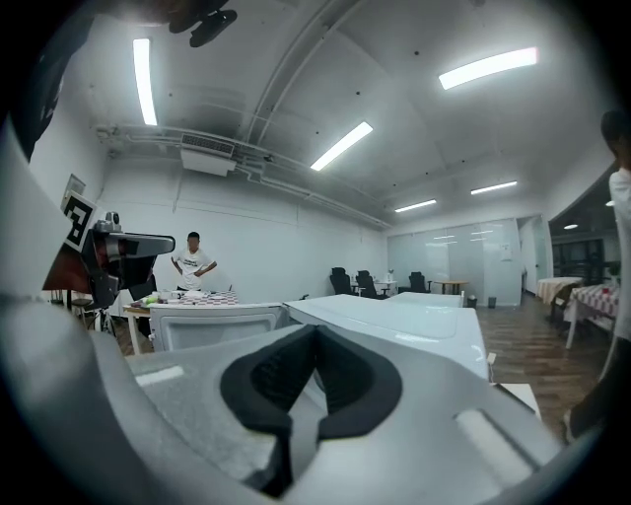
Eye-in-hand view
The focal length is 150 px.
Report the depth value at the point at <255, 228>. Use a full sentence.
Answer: From the lens, the point at <255, 228> is about 3.157 m away.
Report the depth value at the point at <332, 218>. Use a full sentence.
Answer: From the lens, the point at <332, 218> is about 4.539 m away.
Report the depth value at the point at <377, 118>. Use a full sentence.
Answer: From the lens, the point at <377, 118> is about 2.128 m away.
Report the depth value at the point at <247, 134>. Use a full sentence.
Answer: From the lens, the point at <247, 134> is about 2.089 m away.
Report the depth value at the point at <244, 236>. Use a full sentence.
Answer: From the lens, the point at <244, 236> is about 2.991 m away.
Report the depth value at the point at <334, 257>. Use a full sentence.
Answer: From the lens, the point at <334, 257> is about 4.446 m away.
